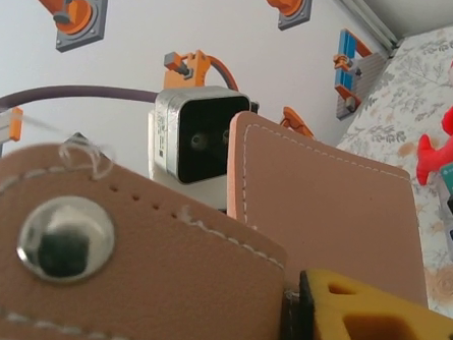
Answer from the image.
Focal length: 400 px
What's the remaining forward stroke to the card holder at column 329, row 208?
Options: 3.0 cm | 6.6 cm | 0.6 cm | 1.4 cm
3.0 cm
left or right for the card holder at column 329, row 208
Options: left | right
right
